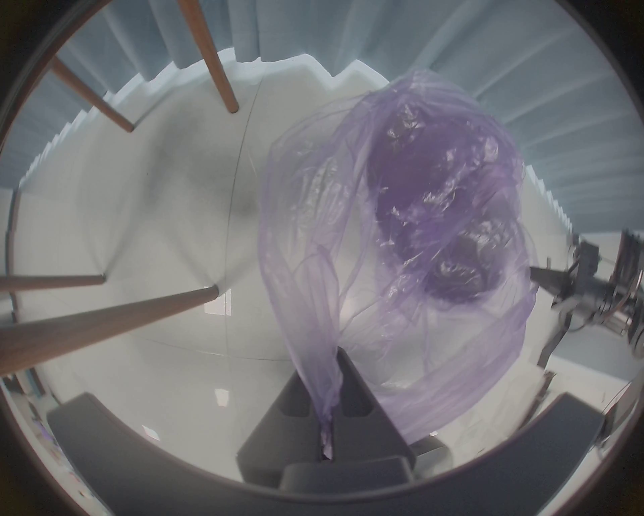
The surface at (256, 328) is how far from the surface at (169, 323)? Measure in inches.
around 8.4 in

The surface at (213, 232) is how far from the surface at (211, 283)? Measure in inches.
around 4.2 in

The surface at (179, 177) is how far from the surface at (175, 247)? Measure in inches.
around 6.2 in

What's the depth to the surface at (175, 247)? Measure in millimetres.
around 305 mm

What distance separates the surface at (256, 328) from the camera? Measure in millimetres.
around 337 mm

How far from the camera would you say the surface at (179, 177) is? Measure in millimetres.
around 301 mm

